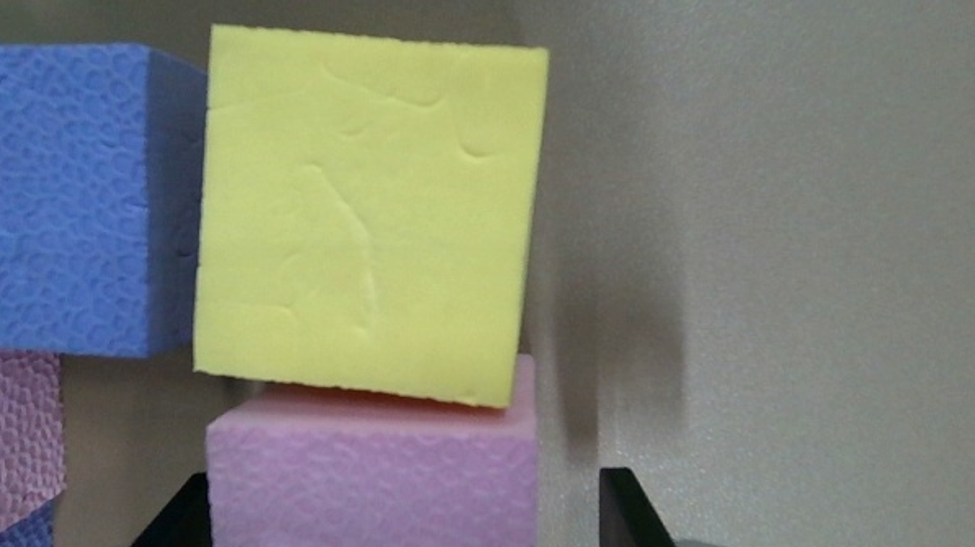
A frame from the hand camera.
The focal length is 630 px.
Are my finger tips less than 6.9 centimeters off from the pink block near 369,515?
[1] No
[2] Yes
[2]
